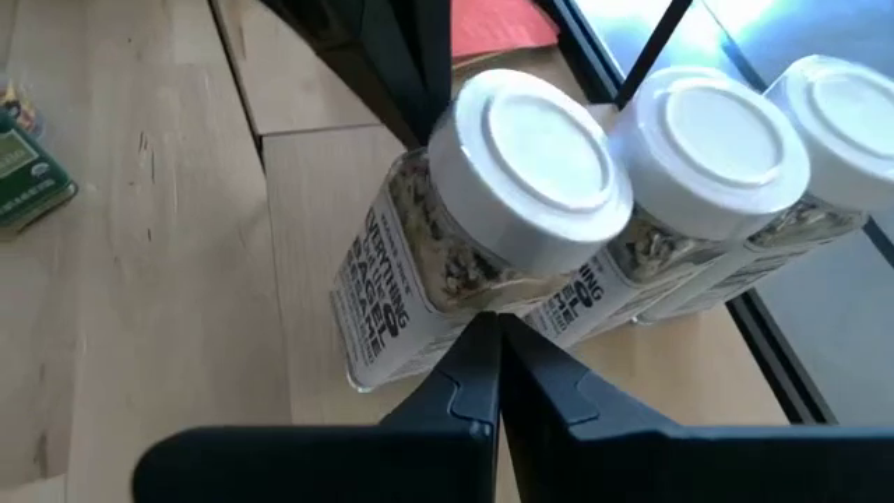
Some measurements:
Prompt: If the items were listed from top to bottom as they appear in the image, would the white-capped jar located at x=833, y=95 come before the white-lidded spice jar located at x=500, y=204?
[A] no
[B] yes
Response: B

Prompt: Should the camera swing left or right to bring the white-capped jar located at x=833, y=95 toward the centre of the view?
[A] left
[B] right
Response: B

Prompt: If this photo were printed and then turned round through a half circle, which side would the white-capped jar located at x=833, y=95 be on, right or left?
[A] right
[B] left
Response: B

